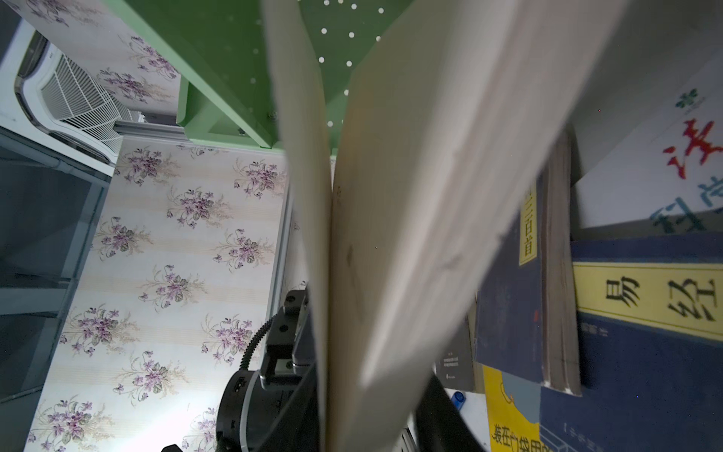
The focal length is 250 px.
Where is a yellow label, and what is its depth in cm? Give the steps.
Pixel: (659, 295)
Endpoints: (647, 325), (648, 264)
Size in pixels = √((648 − 647)² + (325 − 264)²) = 61 px
Physical size ≈ 3.0 cm
Distance from the camera = focal length × physical size ÷ size in pixels = 250 × 3.0 ÷ 61 = 12.3 cm
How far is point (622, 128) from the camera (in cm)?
17.1
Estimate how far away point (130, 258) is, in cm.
73.9
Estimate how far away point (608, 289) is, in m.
0.150
